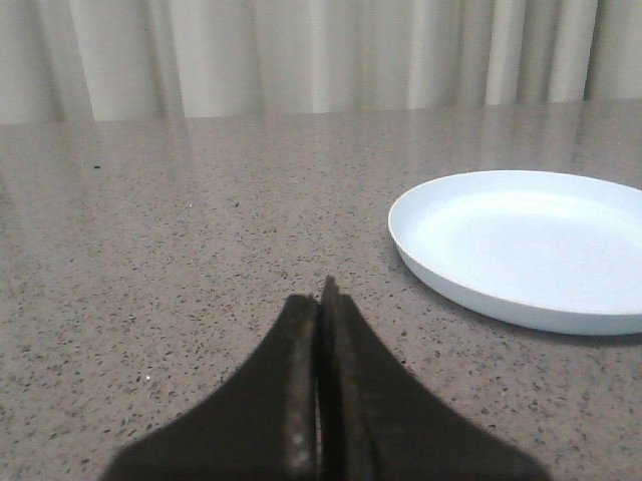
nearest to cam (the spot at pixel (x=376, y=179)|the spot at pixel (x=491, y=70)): spot at pixel (x=376, y=179)
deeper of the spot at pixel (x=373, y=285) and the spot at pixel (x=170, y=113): spot at pixel (x=170, y=113)
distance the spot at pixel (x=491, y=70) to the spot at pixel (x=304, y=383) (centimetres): 69
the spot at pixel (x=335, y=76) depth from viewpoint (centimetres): 67
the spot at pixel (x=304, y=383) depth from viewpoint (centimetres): 8
